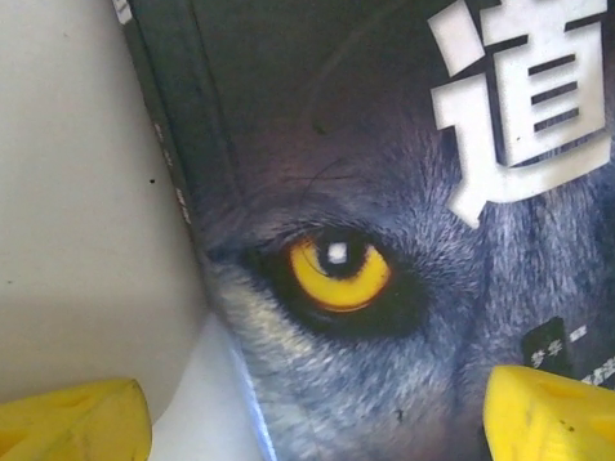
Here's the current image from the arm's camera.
Which way and how far, on each of its three axes, should the hand travel to reach the book?
2.2 centimetres to the right, 4.8 centimetres up and 2.1 centimetres forward, relative to the hand.
